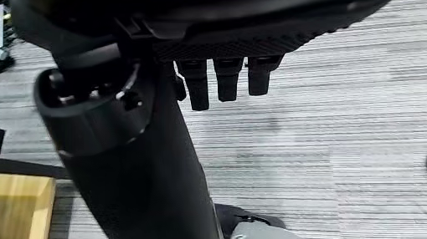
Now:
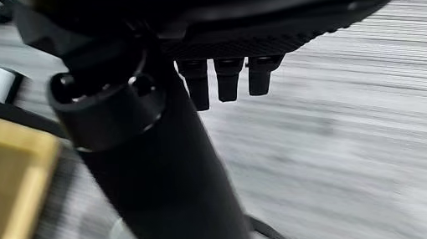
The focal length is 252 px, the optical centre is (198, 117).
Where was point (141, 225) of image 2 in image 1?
on the gripper
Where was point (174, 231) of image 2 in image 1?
on the gripper
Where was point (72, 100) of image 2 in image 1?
on the gripper
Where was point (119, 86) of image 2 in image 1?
on the gripper
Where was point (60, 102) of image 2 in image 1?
on the gripper
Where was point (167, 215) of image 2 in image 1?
on the gripper
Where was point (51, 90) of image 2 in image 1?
on the gripper
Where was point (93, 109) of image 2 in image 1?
on the gripper
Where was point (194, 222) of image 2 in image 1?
on the gripper
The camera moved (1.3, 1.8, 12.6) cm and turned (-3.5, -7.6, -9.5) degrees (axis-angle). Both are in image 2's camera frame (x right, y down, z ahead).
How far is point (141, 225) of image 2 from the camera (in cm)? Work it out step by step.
Same point in image 1: it moves with the camera, so can't triangulate
Estimated depth ≈ 7.2 cm
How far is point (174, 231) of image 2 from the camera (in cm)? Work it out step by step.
Same point in image 1: it moves with the camera, so can't triangulate
Estimated depth ≈ 7.4 cm
